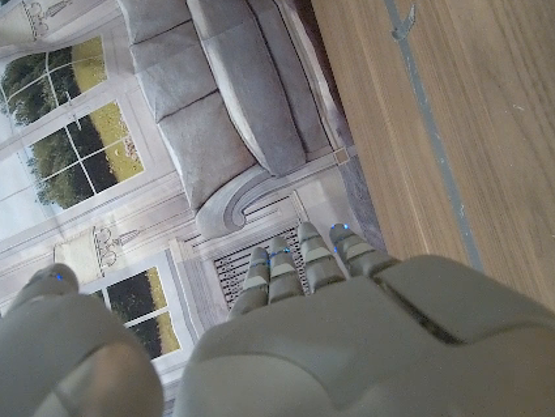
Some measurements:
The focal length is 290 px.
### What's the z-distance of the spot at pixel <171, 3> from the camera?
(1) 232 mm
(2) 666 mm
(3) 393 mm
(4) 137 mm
2

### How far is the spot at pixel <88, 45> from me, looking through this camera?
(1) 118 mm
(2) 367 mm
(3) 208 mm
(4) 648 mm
4

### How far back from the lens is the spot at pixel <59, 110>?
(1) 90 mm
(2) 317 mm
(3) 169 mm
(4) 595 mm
4

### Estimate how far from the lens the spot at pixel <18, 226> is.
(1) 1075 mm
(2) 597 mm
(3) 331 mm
2

